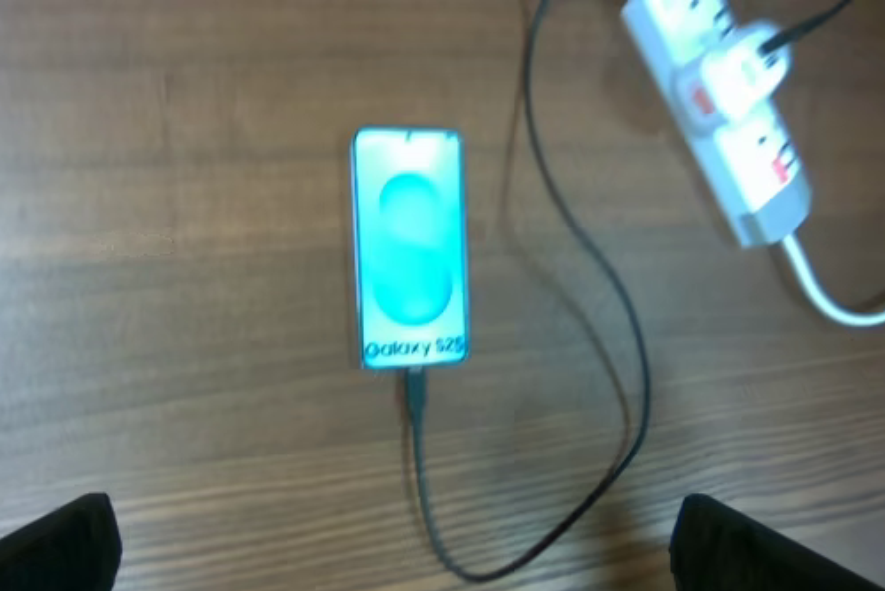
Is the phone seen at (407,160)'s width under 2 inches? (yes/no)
No
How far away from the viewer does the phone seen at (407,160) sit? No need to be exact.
0.35 meters from the camera.
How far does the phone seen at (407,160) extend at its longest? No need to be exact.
Roughly 0.15 meters.
